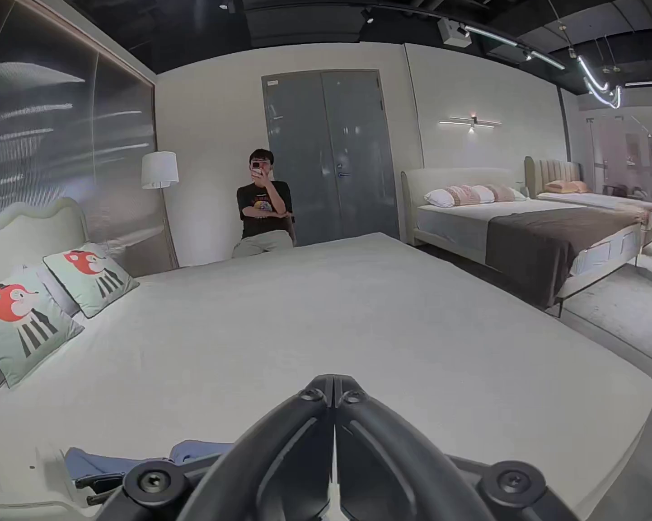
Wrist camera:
How far into the scene is the surface at [220, 185], counting from the camera in meters? Answer in a sentence. -> Seen from the camera, the surface at [220, 185] lies at a depth of 2.76 metres.
closer to camera: the surface at [405, 49] or the surface at [144, 98]? Answer in a sentence. -> Of the surface at [405, 49] and the surface at [144, 98], the lower depth value goes to the surface at [144, 98].
Say how far the surface at [144, 98] is from the surface at [347, 69]. Report lengths in meters. Answer in a sentence. -> Taking depth into account, the surface at [144, 98] and the surface at [347, 69] are 2.49 metres apart.
Tell me which of the surface at [226, 72] and the surface at [536, 90] is more distant from the lens. Answer in a sentence. -> Between the surface at [226, 72] and the surface at [536, 90], the more distant from the lens is the surface at [536, 90].
